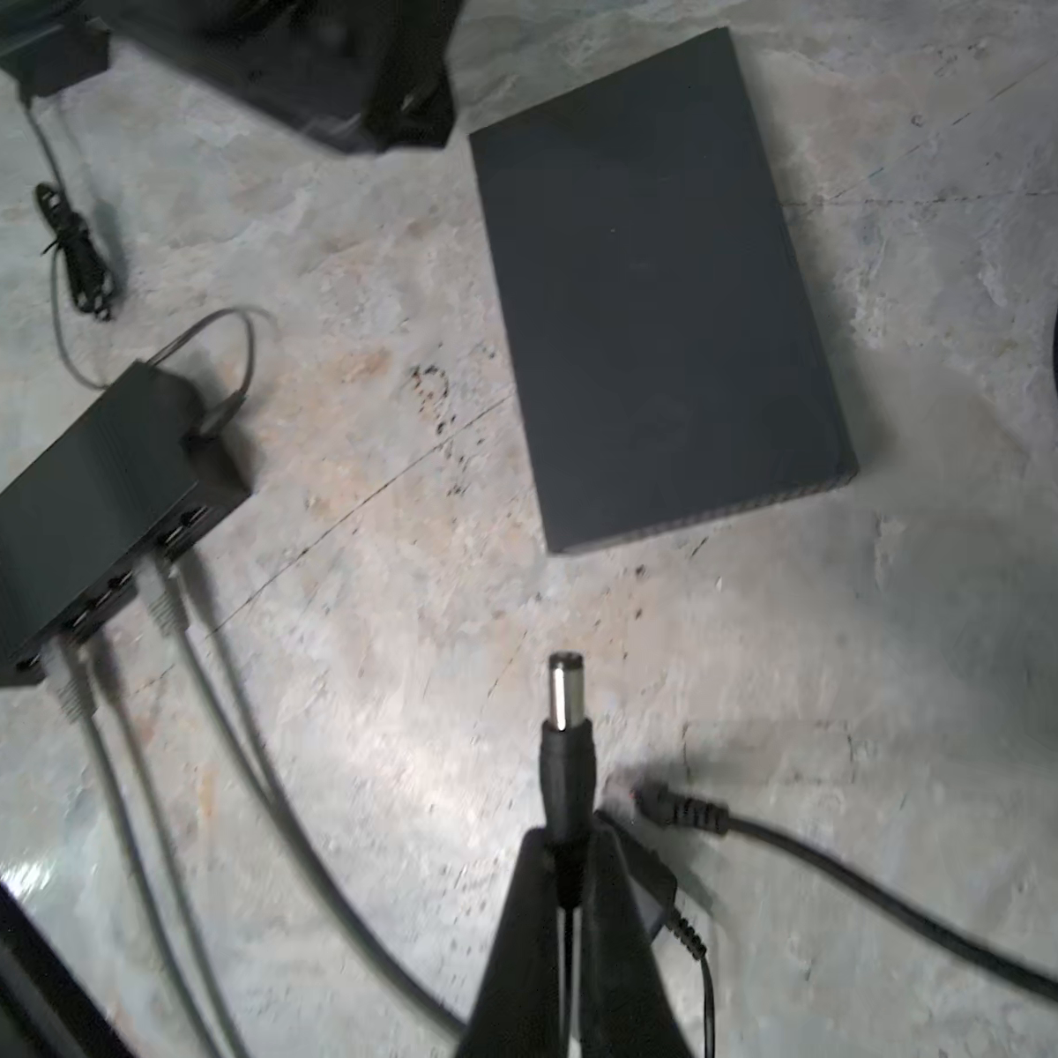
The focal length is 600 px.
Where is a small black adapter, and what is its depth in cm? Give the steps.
Pixel: (135, 482)
Edges: (24, 472), (132, 594)
Size in pixels = sqrt((132 - 24)**2 + (594 - 472)**2) = 163 px
Physical size ~ 6.8 cm
Depth = focal length * physical size / size in pixels = 600 * 6.8 / 163 = 25.0 cm
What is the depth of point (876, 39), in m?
0.23
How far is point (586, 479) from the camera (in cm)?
20.4
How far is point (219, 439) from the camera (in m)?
0.27
